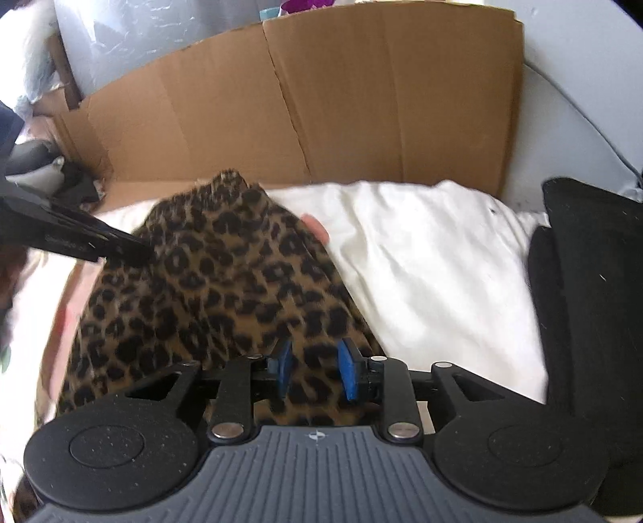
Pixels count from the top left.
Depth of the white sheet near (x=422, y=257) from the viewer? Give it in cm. 20.8 centimeters.
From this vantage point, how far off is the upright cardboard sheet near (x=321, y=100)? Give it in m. 0.265 meters.
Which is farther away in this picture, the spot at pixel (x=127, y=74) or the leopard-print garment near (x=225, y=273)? The spot at pixel (x=127, y=74).
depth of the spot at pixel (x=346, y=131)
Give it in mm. 288 millimeters.
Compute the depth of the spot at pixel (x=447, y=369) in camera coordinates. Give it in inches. 3.4 inches.
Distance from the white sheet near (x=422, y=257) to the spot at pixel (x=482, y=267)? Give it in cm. 4.5 centimeters.
